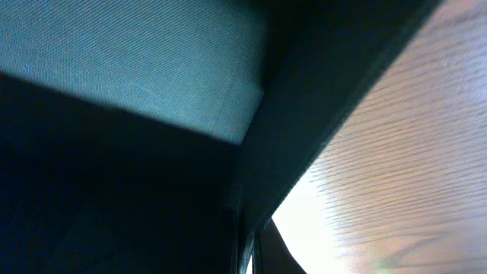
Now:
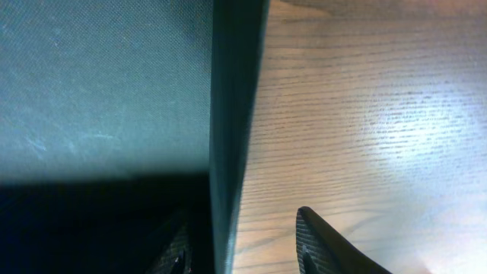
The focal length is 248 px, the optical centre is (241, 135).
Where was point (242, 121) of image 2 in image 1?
[219, 186]
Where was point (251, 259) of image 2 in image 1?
out of view
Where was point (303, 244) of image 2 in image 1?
on the gripper
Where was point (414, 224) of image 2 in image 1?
out of view
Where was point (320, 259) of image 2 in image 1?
on the gripper
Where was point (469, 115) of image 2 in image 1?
out of view
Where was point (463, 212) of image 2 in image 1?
out of view
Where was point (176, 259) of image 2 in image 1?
on the gripper
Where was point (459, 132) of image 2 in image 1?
out of view
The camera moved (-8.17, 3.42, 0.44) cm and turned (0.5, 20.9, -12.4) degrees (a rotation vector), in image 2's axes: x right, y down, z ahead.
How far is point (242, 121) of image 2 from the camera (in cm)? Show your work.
Match in image 1: (219, 186)
Lens distortion: small
Without the rotation = (219, 186) rotated by (-0.5, -20.9, 12.4) degrees = (108, 177)
Parallax in x = 108 - 242 = -134 px
Pixels from centre = 108 - 241 = -133 px
Depth = (focal length × move right - pixels from centre × move ahead) / parallax = (248 × (-8.17) - (-133) × 0.44) / (-134) = (-2026.16 - (-58.52)) / (-134) = -1967.64 / (-134) = 14.7 cm
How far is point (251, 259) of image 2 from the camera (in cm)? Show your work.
Match in image 1: out of view, so can't triangulate
Depth by eye ≈ 24.9 cm
